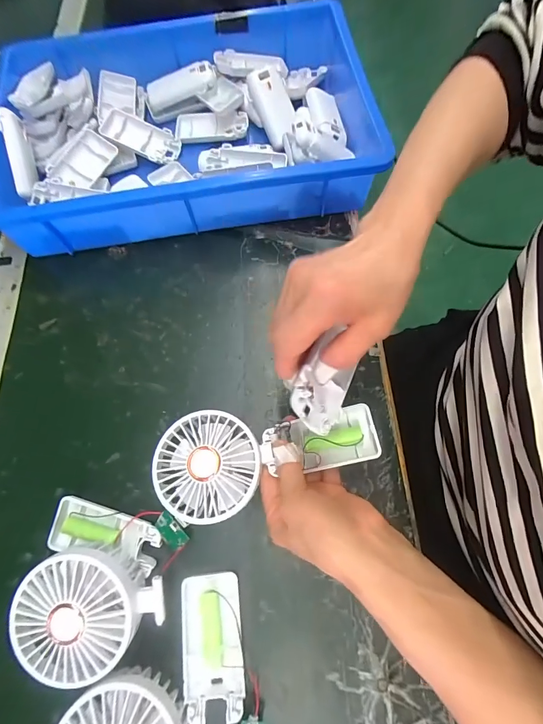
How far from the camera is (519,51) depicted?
0.777 feet

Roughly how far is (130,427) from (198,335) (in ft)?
0.378

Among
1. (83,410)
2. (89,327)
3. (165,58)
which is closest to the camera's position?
(83,410)

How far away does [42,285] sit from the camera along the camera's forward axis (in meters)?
0.405

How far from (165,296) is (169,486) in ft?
0.697

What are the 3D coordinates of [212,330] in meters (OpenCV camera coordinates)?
(-0.064, -0.034, 0.377)

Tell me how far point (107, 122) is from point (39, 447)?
0.414 m

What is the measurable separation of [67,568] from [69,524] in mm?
53

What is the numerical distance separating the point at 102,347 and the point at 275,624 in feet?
1.006

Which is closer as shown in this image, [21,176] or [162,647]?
[162,647]

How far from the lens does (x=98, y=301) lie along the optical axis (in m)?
0.394

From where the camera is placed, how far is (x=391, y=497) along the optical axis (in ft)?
1.011

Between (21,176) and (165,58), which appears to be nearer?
(21,176)

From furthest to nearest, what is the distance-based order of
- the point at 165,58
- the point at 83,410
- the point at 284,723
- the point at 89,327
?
the point at 165,58 → the point at 89,327 → the point at 83,410 → the point at 284,723

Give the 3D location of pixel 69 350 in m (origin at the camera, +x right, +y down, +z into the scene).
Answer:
(-0.217, -0.012, 0.375)

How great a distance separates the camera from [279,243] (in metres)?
0.411

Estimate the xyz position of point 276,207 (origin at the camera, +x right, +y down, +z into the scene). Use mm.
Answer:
(5, -175, 396)

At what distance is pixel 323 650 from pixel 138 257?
427 millimetres

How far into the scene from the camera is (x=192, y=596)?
0.277 metres

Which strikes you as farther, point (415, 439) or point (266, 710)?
point (415, 439)

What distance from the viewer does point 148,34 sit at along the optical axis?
1.512ft

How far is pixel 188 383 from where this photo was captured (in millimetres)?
353

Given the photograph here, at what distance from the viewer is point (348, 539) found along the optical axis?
228 mm
